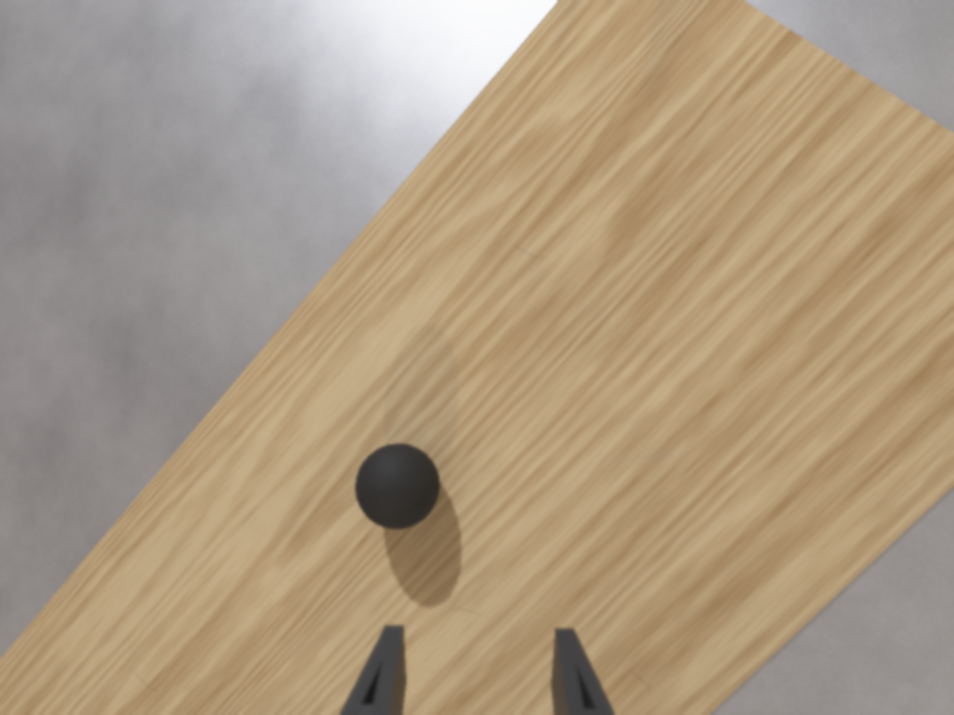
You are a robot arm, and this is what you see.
<question>Tell me whether the hand should shift up or down, as the wrist camera sees it, to point at pixel (673,35). Answer in a sentence.</question>
<answer>As shown by the wrist cam, the gripper reaches pixel (673,35) in aim by moving up.</answer>
<question>How far is it, along the gripper's heading, from the fingertips to the ball? Answer in a sentence.</question>
<answer>The forward offset of the ball from the gripper's fingertips along the gripper's axis is 7.6 cm.</answer>
<question>What is the current distance between the fingertips and pixel (945,545)? Answer in a sentence.</question>
<answer>The distance from the fingertips to pixel (945,545) is 14.8 cm.</answer>
<question>Tell me the sideways distance I'd have to cover to line up with the ball. Answer in a sentence.</question>
<answer>The lateral move that lines the hand up with the ball is 2.7 cm left.</answer>
<question>Is the robot's tool lined up with pixel (480,574), allowing 3 cm of error? (Y/N)</question>
<answer>N.</answer>
<question>please estimate depth for pixel (673,35)
Answer in a sentence.</question>
<answer>Pixel (673,35) appears at a camera distance of 21.0 cm.</answer>
